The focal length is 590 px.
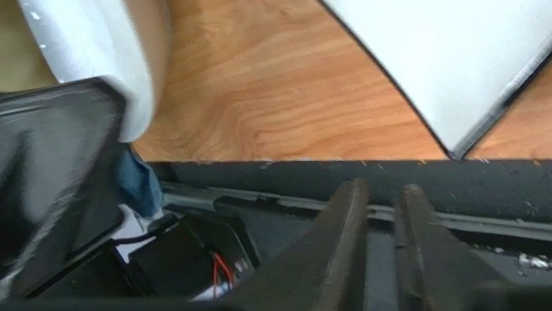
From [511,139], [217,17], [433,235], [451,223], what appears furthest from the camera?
[217,17]

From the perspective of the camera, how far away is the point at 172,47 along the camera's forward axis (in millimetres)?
405

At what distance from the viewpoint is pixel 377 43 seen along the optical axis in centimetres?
21.7

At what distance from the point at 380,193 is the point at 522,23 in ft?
0.449

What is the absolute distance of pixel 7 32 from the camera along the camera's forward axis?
600mm

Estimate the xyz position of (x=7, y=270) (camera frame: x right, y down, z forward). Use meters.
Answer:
(-0.087, 0.038, 0.214)

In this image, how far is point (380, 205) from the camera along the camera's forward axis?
28.7cm

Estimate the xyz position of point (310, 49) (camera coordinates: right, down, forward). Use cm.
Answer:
(1.6, -4.7, 26.1)

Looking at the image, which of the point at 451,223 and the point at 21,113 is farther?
the point at 451,223

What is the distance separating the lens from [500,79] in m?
0.174

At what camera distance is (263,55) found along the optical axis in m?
0.300

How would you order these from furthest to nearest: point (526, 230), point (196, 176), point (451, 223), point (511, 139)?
point (196, 176)
point (451, 223)
point (526, 230)
point (511, 139)

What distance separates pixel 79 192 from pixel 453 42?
0.127 m

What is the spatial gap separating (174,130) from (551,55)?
37.9 cm

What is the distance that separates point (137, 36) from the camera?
335mm

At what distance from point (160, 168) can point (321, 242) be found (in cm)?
53.7

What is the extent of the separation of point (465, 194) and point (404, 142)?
0.032 meters

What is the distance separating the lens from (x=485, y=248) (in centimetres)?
22.0

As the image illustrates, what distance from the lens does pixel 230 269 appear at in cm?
51.3

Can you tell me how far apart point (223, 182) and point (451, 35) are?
0.312 meters

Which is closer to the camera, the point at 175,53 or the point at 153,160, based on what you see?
the point at 175,53

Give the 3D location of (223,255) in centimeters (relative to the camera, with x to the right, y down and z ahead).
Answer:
(-4.1, 8.3, 50.9)

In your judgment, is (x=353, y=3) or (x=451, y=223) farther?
(x=451, y=223)
